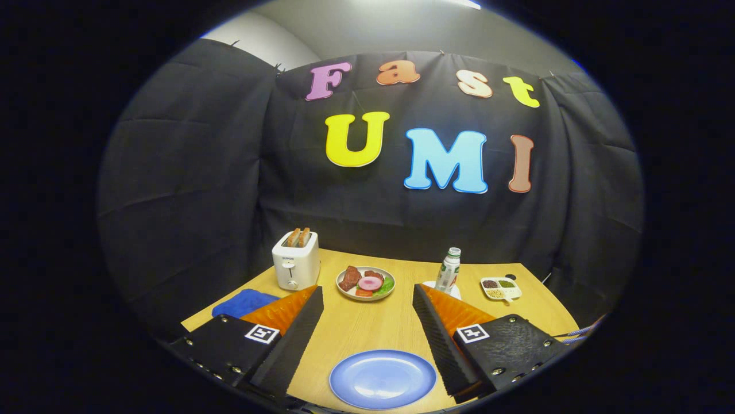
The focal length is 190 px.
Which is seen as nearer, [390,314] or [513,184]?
[390,314]

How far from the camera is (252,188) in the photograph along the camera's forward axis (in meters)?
0.903

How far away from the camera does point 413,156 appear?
27.91 inches

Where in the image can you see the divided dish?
(501,288)

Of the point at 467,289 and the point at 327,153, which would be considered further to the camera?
the point at 327,153

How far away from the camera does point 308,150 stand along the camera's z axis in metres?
0.813

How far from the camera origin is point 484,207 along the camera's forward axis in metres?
0.687

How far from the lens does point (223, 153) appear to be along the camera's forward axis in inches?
25.92

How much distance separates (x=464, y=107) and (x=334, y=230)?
873 mm

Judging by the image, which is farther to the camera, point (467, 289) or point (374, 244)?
point (374, 244)

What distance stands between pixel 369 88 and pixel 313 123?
0.326 m

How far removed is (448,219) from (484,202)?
18.1 centimetres

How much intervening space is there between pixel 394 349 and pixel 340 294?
285 mm

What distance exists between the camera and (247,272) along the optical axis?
915 mm

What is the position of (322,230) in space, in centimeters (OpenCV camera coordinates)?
(-23.9, 8.8, 89.6)

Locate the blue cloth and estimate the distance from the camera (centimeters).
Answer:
(244, 302), 34.5 centimeters

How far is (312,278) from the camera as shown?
0.558 meters

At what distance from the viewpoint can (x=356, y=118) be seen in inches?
28.54

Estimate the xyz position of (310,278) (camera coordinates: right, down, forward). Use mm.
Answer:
(-193, 230, 543)
